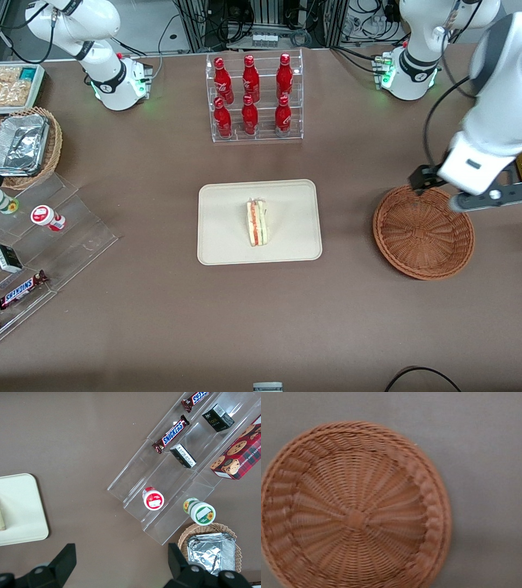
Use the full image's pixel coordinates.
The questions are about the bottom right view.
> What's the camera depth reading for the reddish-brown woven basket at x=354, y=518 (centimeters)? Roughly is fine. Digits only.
54
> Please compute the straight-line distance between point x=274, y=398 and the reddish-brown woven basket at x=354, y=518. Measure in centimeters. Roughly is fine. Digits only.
23
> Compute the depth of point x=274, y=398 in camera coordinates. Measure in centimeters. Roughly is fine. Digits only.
56
